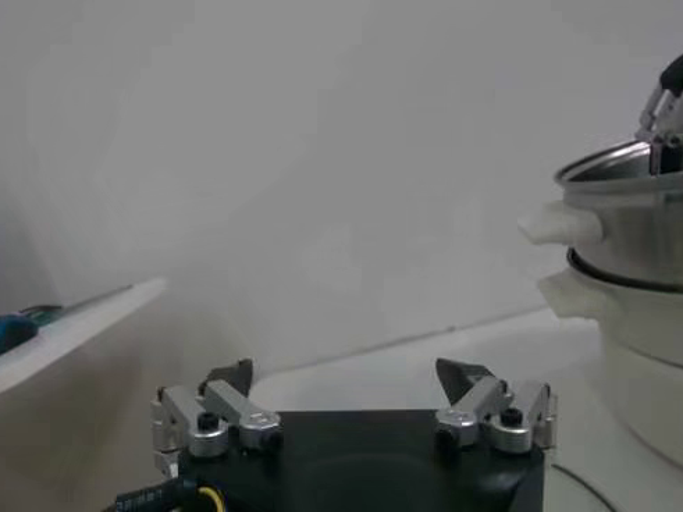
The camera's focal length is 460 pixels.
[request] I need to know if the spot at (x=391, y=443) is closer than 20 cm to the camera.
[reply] yes
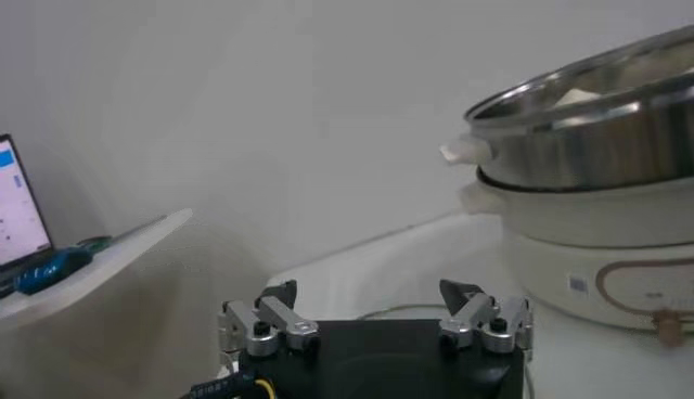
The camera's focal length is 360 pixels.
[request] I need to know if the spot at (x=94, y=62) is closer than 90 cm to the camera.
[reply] yes
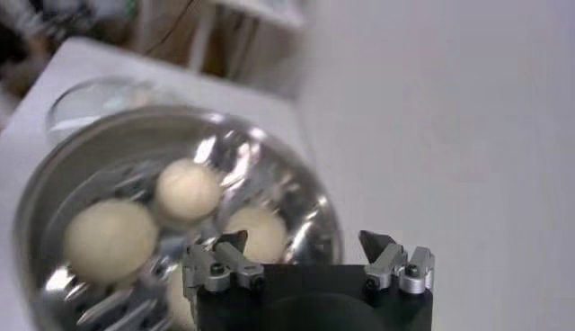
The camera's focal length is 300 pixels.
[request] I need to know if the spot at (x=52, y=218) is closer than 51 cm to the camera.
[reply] yes
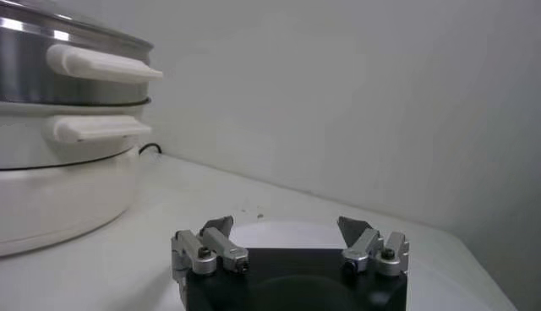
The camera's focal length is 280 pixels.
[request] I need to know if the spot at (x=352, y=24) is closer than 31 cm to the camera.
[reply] no
